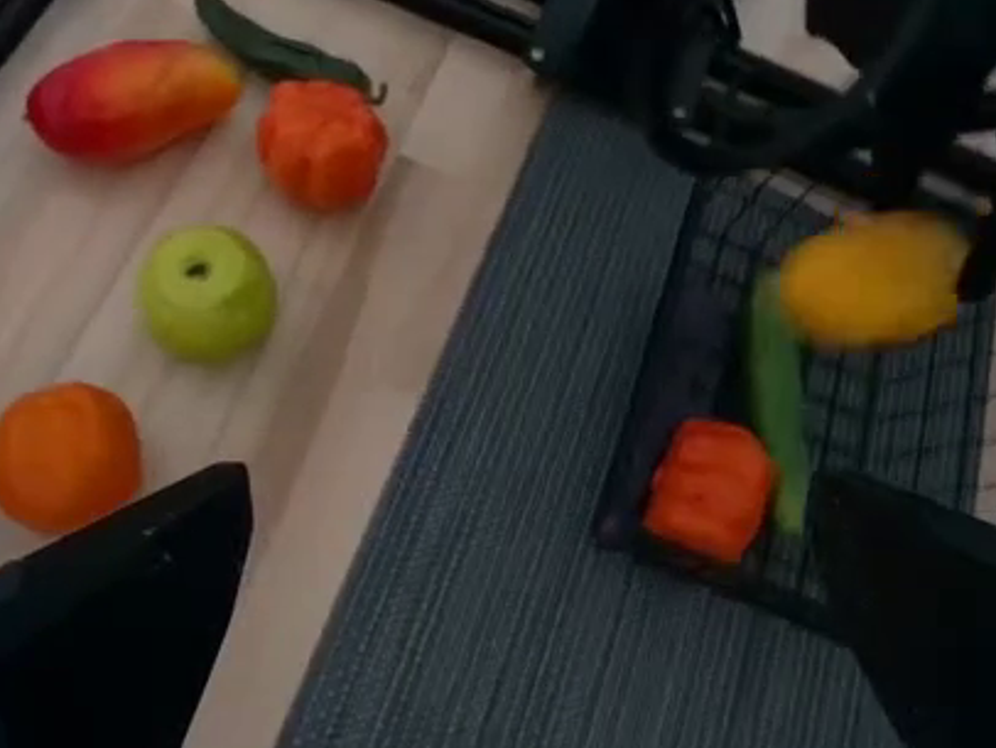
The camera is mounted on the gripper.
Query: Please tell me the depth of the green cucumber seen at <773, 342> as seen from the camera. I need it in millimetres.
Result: 490 mm
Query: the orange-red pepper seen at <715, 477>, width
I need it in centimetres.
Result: 5.8 cm
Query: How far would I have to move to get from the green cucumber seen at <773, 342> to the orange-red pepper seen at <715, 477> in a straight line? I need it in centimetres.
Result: 11.9 cm
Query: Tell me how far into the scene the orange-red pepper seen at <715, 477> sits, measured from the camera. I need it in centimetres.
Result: 41.7 cm
